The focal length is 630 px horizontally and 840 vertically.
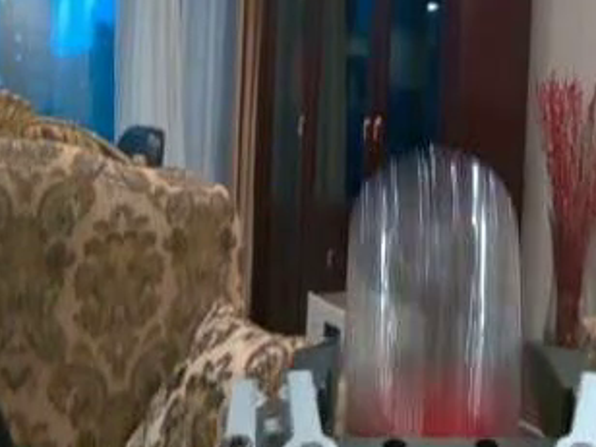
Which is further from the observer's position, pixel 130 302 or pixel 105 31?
pixel 105 31

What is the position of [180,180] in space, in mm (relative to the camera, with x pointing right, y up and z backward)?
(-263, 78, -1516)

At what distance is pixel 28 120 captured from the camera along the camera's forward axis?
1.49 metres

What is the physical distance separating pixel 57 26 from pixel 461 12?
2.15 metres

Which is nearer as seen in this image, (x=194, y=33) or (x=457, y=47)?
(x=457, y=47)

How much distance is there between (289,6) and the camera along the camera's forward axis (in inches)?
128.63

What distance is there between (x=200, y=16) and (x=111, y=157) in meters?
2.15

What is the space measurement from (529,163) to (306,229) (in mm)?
1114

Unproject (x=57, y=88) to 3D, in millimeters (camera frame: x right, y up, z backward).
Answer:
(-1207, 529, -3395)

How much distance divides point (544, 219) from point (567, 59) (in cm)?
47.6

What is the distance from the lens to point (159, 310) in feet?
4.69

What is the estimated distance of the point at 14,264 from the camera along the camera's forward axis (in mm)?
1298

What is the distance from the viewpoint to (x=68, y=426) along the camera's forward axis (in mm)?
1323

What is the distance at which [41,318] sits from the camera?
1.31 meters

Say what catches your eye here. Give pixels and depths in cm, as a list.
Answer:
- dark cabinet (387, 57): 254.1 cm

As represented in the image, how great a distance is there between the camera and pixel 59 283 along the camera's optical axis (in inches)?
52.53

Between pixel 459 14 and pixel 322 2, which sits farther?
pixel 322 2

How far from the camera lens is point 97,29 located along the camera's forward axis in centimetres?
345.1
